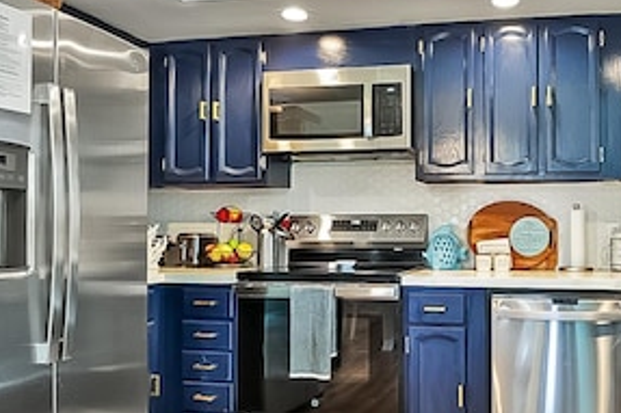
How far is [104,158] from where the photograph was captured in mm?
2592

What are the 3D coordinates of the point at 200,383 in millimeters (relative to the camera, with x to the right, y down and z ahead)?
(-505, 853, 3528)

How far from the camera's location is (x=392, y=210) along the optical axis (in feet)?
12.6

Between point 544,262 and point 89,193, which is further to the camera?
point 544,262

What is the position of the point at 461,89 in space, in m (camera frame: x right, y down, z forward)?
(0.76, -0.59, 3.47)

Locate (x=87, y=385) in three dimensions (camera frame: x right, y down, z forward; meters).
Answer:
(-0.72, 0.60, 2.51)

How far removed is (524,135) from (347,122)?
2.94 feet

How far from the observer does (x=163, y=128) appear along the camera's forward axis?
4093 mm

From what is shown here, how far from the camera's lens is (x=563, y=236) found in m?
3.50

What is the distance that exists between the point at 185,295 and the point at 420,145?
4.46 ft

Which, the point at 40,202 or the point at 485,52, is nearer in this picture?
the point at 40,202

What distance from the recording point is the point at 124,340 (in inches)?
106

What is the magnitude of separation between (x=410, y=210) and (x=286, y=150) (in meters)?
0.73

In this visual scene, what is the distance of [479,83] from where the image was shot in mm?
3450

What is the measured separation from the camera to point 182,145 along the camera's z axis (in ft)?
13.3

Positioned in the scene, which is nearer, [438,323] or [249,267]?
[438,323]

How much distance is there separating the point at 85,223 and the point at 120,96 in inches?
19.2

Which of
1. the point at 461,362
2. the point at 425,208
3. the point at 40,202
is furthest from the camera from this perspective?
the point at 425,208

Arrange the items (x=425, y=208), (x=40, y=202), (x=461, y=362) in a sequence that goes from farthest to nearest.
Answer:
(x=425, y=208)
(x=461, y=362)
(x=40, y=202)

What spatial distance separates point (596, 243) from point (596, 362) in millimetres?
874

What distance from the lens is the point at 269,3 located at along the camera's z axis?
339 cm

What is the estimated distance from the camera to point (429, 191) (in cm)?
378

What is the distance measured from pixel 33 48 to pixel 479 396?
2.15 meters
